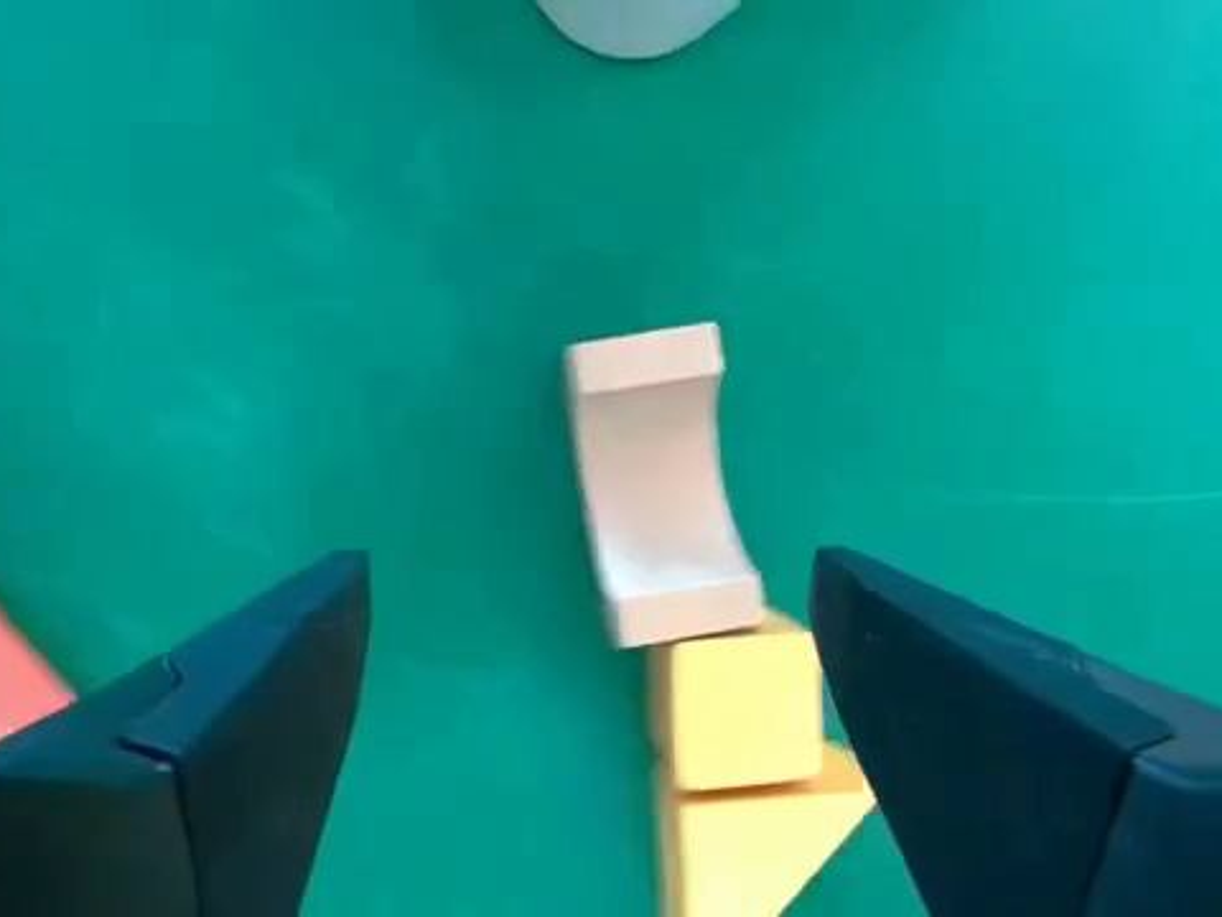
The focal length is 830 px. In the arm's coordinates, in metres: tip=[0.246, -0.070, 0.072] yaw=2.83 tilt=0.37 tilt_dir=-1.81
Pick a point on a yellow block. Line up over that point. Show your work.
Yellow block: pixel (734, 709)
Where the gripper would land: (591, 536)
Gap right in the picture ≈ 0.027 m
Gap up in the picture ≈ -0.032 m
Picture right, in the arm's axes = (cos(yaw), sin(yaw)) = (cos(2.83), sin(2.83)) = (-0.952, 0.307)
Picture up, in the arm's axes = (-sin(yaw), cos(yaw)) = (-0.307, -0.952)
Move = gap right * picture right + gap up * picture up = 0.027 * (-0.952, 0.307) + (-0.032) * (-0.307, -0.952) = (-0.016, 0.039) m
Target = tip + move = (0.246, -0.070) + (-0.016, 0.039) = (0.230, -0.031) m
Distance to move = sqrt((-0.016)^2 + 0.039^2) = 0.042 m
Lined up to begin with (within 0.02 m)? 0.042 >= 0.02, so no
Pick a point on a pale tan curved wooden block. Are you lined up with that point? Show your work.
Pale tan curved wooden block: pixel (658, 485)
Where the gripper would land: (591, 536)
Gap right in the picture ≈ 0.014 m
Gap up in the picture ≈ 0.011 m
Picture right, in the arm's axes = (cos(yaw), sin(yaw)) = (cos(2.83), sin(2.83)) = (-0.952, 0.307)
Picture up, in the arm's axes = (-sin(yaw), cos(yaw)) = (-0.307, -0.952)
Move = gap right * picture right + gap up * picture up = 0.014 * (-0.952, 0.307) + 0.011 * (-0.307, -0.952) = (-0.017, -0.006) m
Target = tip + move = (0.246, -0.070) + (-0.017, -0.006) = (0.229, -0.076) m
Distance to move = sqrt((-0.017)^2 + (-0.006)^2) = 0.018 m
Lined up (within 0.02 m)? 0.018 < 0.02, so yes
